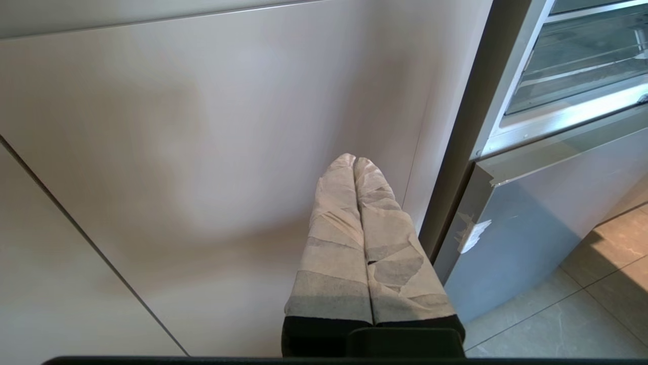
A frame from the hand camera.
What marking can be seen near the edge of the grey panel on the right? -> A ragged white patch
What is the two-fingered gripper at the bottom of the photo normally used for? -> It is used for grasping and holding objects.
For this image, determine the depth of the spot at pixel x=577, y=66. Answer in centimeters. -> About 60.7 cm.
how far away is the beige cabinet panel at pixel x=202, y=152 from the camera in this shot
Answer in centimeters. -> 37.2 cm or so.
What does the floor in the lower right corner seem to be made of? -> Beige or grey tiles
